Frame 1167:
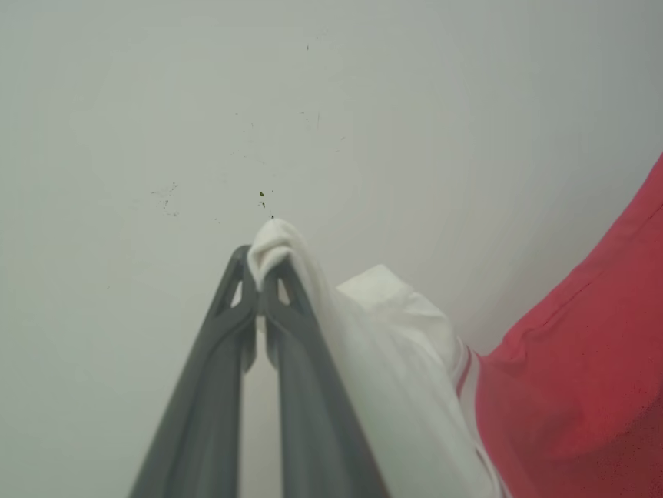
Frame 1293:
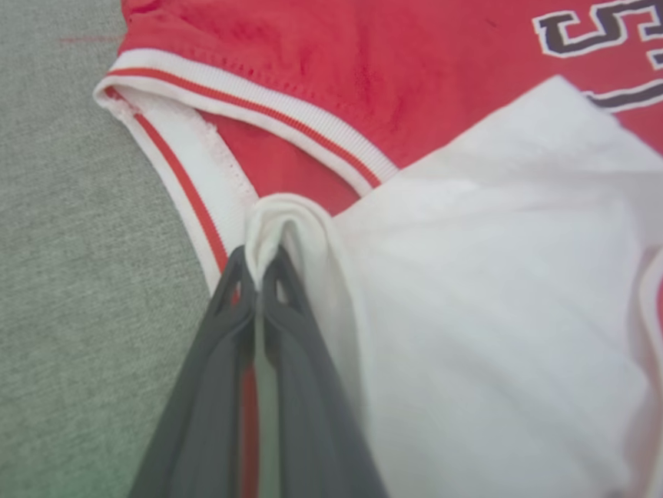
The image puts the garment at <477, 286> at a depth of 10.2 centimeters.
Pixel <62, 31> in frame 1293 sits 13.8 centimeters from the camera.
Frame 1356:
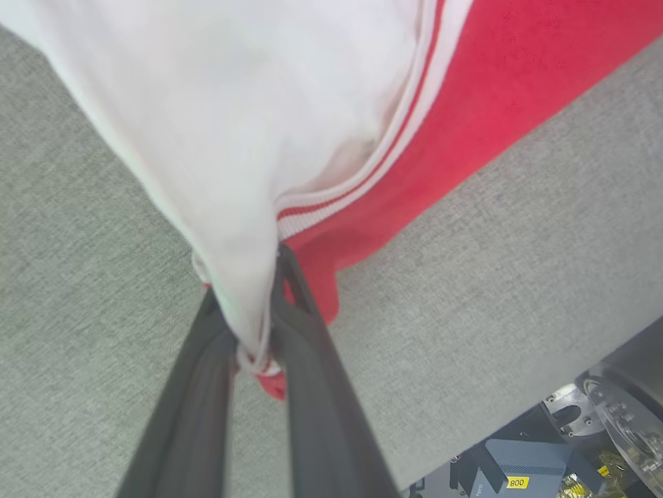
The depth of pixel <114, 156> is 11.2 centimeters.
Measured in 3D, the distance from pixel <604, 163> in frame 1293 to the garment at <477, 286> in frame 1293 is 6.0 centimeters.
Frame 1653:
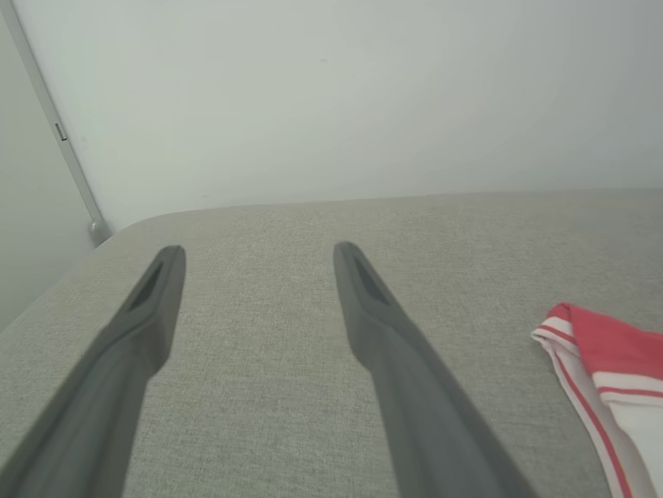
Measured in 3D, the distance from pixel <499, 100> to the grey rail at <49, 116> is 84.0 centimeters.
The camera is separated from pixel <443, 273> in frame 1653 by 33.6 centimeters.
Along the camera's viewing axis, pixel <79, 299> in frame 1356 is 12.4 centimeters out.
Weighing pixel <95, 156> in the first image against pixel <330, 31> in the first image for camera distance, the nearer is pixel <95, 156> in the first image.
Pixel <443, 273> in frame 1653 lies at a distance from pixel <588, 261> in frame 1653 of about 11.6 centimeters.
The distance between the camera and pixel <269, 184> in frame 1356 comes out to 11.2 centimeters.
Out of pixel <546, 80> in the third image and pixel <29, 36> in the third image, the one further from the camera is pixel <546, 80> in the third image.
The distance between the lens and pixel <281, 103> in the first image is 38.4 centimeters.
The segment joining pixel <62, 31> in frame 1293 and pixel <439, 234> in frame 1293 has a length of 17.0 centimeters.
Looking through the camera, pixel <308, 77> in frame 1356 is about 11.0 centimeters away.
